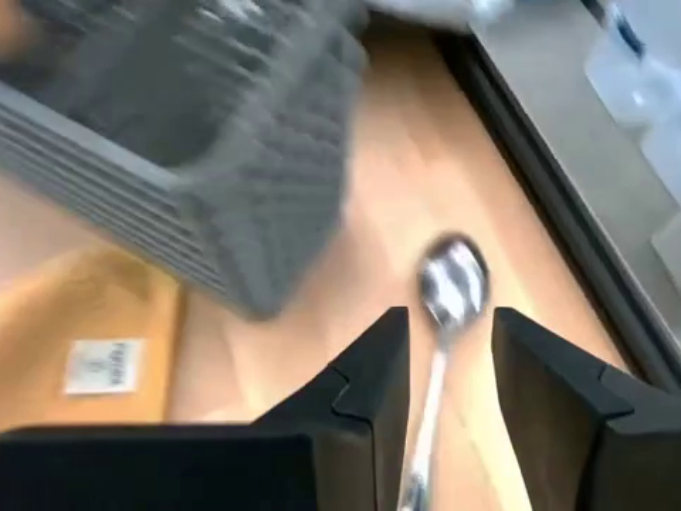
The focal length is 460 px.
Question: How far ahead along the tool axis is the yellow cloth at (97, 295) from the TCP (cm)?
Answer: 10.1 cm or so.

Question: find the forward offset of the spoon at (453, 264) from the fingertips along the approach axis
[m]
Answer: I'd say 0.148 m.

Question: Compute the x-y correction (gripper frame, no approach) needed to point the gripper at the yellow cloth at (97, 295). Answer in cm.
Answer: You'd move 15.8 cm to the left and 4.0 cm down.

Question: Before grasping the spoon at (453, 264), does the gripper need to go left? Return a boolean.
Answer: false

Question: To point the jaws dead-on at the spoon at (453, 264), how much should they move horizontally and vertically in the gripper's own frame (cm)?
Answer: The sideways and vertical offset from the gripper's axis to the spoon at (453, 264) is 1.6 cm to the right and 4.2 cm down.

